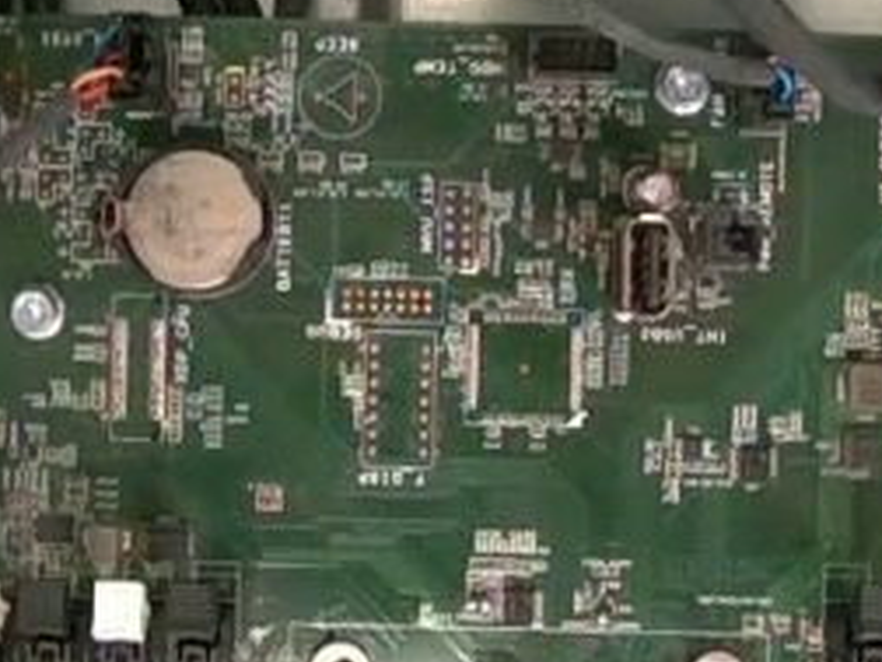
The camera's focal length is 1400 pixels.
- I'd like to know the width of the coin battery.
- ~2.1cm
